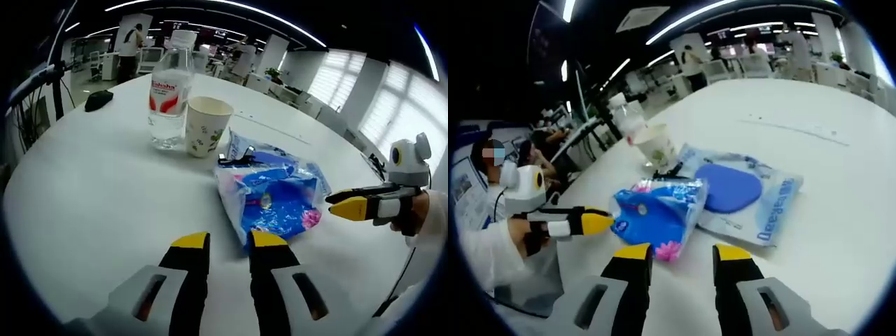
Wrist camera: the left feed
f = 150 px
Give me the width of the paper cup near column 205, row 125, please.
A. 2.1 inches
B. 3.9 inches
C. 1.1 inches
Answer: A
